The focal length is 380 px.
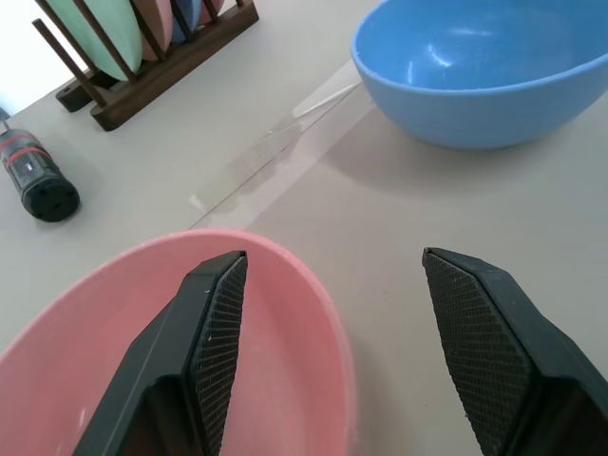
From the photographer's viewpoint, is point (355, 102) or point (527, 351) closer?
point (527, 351)

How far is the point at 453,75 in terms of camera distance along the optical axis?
237 millimetres

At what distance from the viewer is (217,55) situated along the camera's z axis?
0.409m

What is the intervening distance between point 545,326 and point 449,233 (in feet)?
0.386

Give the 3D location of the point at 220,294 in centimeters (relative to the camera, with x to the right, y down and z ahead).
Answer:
(-1.7, 1.3, 7.5)

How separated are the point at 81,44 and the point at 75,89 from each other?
0.061 metres

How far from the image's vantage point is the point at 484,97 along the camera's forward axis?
0.154 m

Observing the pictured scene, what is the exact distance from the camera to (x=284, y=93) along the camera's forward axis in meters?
0.312

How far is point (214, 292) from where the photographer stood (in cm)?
7.5

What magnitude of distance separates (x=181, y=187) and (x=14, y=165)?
5.93 inches

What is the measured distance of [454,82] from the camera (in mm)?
235

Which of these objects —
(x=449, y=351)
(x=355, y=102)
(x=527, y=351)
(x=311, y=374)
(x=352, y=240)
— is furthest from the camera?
(x=355, y=102)

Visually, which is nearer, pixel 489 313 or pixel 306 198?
pixel 489 313

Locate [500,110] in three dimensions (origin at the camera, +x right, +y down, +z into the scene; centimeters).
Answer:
(8.4, -5.2, 16.0)

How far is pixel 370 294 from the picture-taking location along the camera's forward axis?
0.170 meters

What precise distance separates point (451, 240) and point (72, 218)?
288 mm

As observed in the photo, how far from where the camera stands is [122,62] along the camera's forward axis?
0.349 meters
